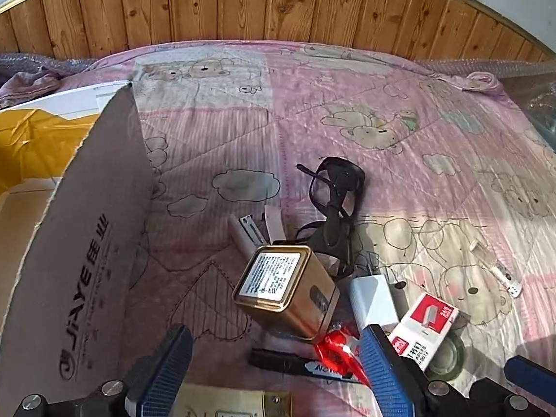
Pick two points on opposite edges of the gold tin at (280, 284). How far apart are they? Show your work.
Actual size: about 6.7 cm
Edge pixels: (244, 271), (335, 306)
Apparent size = sqrt((335 - 244)^2 + (306 - 271)^2) = 97 px
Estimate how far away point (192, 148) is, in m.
0.320
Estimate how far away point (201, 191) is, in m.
0.285
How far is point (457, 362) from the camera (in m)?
0.211
